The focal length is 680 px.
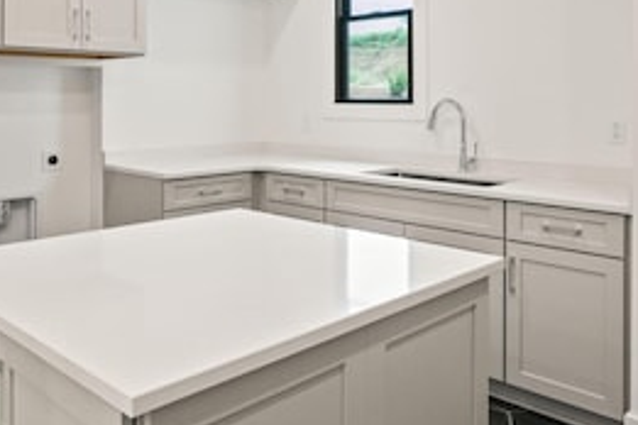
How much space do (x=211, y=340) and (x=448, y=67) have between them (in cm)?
294

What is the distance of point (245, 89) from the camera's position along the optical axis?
15.4 feet

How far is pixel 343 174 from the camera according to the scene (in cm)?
356

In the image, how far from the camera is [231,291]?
56.7 inches

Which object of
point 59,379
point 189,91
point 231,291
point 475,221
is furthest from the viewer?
point 189,91

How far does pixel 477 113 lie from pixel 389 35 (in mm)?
788

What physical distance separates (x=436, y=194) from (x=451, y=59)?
0.95 meters

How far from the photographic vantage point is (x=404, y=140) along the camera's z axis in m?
4.02

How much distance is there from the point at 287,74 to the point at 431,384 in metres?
3.28

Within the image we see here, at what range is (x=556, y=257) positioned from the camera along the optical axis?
2.90m

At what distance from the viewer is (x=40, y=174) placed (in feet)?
11.8

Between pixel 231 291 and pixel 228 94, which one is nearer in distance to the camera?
pixel 231 291

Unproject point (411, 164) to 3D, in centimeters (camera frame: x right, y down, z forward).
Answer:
(52, -30, 400)

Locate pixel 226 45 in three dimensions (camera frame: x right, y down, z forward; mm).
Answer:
(-638, -1150, 4479)

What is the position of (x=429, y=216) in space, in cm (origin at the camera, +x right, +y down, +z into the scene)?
(50, -1, 326)

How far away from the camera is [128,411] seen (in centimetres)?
96

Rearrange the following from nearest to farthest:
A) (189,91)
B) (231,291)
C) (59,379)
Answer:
1. (59,379)
2. (231,291)
3. (189,91)

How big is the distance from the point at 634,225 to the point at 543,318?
23.3 inches

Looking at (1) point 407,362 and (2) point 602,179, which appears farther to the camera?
(2) point 602,179

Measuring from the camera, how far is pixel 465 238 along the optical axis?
3153mm

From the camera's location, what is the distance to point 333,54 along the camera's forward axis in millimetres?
4286

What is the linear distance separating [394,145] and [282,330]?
295 cm

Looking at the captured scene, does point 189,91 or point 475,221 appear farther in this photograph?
point 189,91
